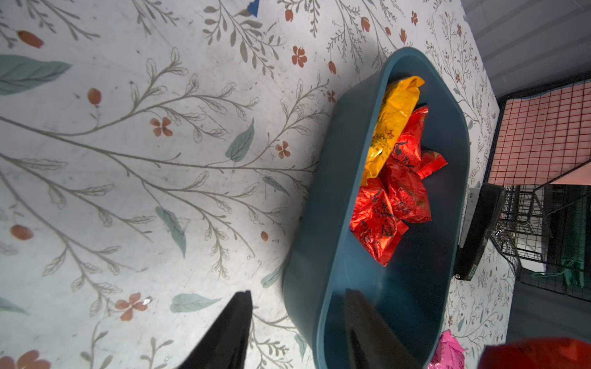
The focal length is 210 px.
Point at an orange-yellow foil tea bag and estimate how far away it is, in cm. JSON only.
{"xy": [401, 96], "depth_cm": 16.3}
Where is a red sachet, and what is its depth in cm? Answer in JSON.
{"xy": [378, 229], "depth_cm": 19.3}
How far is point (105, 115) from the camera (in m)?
0.116
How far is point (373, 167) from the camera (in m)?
0.153
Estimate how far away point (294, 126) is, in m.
0.182
